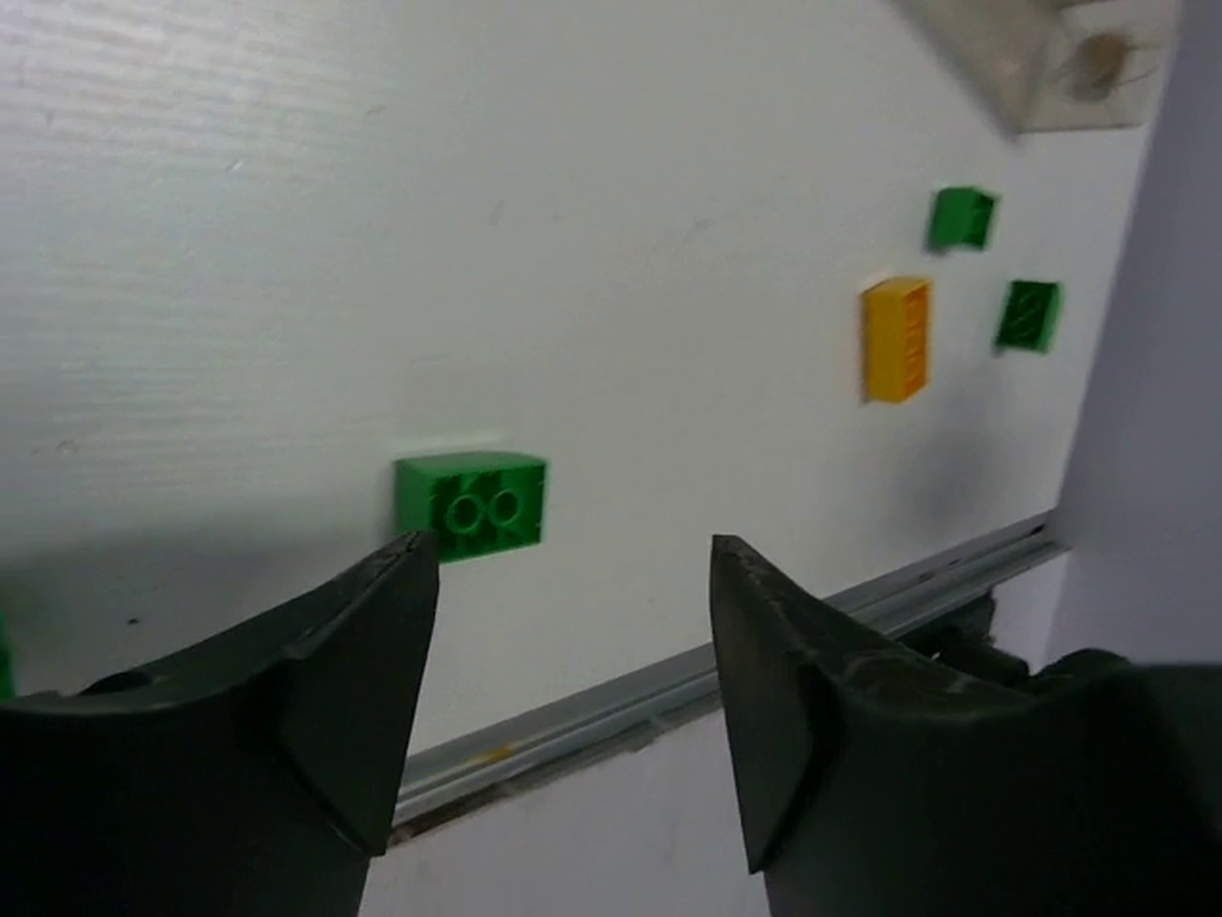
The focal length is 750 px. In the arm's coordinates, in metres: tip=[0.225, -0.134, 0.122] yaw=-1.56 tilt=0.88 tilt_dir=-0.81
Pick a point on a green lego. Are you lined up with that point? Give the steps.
Green lego: pixel (478, 497)
Where the gripper would land if it went straight down: (332, 426)
Gap right in the picture ≈ 0.038 m
Gap up in the picture ≈ -0.027 m
Picture right, in the arm's axes = (cos(yaw), sin(yaw)) = (cos(-1.56), sin(-1.56)) = (0.011, -1.000)
Picture up, in the arm's axes = (-sin(yaw), cos(yaw)) = (1.000, 0.011)
Move = gap right × picture right + gap up × picture up = 0.038 × (0.011, -1.000) + (-0.027) × (1.000, 0.011) = (-0.027, -0.038) m
Goal = tip + move = (0.225, -0.134) + (-0.027, -0.038) = (0.198, -0.172) m
Length of the move = √((-0.027)² + (-0.038)²) = 0.047 m
Lined up (within 0.02 m)? 0.047 ≥ 0.02, so no
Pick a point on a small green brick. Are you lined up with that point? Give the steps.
Small green brick: pixel (961, 220)
Where the gripper would land if it went straight down: (332, 426)
Gap right in the picture ≈ 0.359 m
Gap up in the picture ≈ 0.058 m
Picture right, in the arm's axes = (cos(yaw), sin(yaw)) = (cos(-1.56), sin(-1.56)) = (0.011, -1.000)
Picture up, in the arm's axes = (-sin(yaw), cos(yaw)) = (1.000, 0.011)
Move = gap right × picture right + gap up × picture up = 0.359 × (0.011, -1.000) + 0.058 × (1.000, 0.011) = (0.062, -0.358) m
Goal = tip + move = (0.225, -0.134) + (0.062, -0.358) = (0.287, -0.492) m
Length of the move = √(0.062² + (-0.358)²) = 0.363 m
Lined up (within 0.02 m)? 0.363 ≥ 0.02, so no
